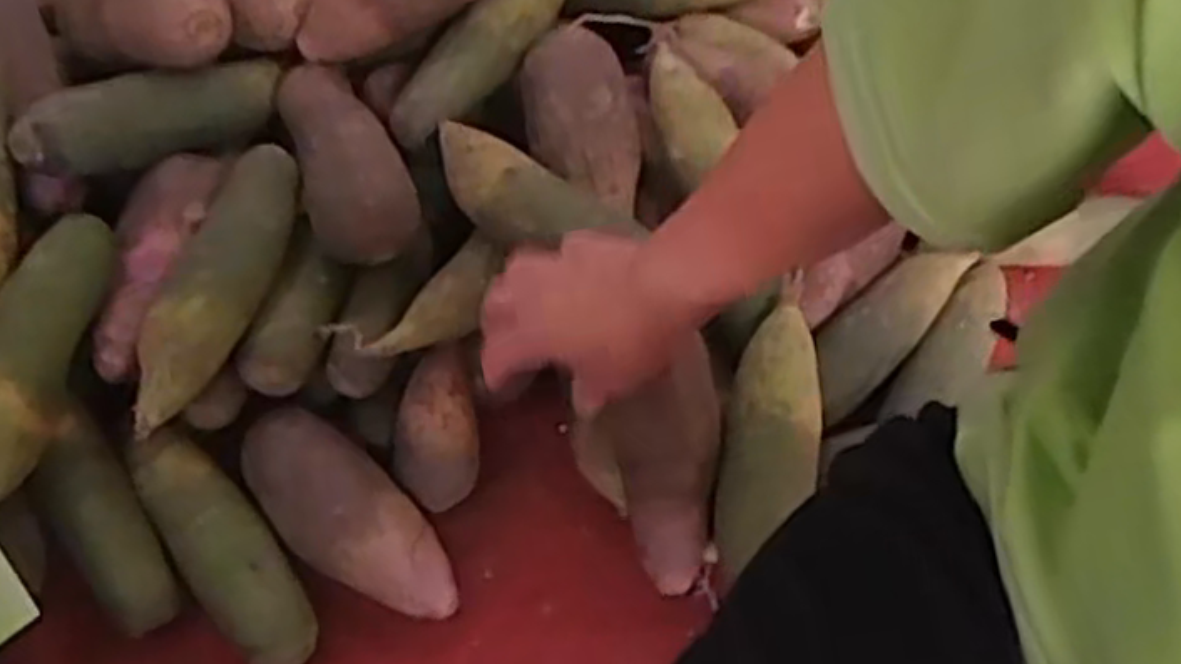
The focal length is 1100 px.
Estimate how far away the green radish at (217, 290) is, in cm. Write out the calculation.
Edge pixels: (291, 155), (134, 430)
Physical span ≈ 19.8 cm
Span in pixels = sqrt((291 - 134)^2 + (430 - 155)^2) = 317 px
Distance from the camera = focal length * physical span / span in pixels = 1100 * 19.8 / 317 = 68.7 cm
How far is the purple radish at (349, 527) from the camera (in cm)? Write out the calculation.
Edge pixels: (253, 424), (448, 618)
Physical span ≈ 17.7 cm
Span in pixels = sqrt((448 - 253)^2 + (618 - 424)^2) = 275 px
Distance from the camera = focal length * physical span / span in pixels = 1100 * 17.7 / 275 = 70.8 cm
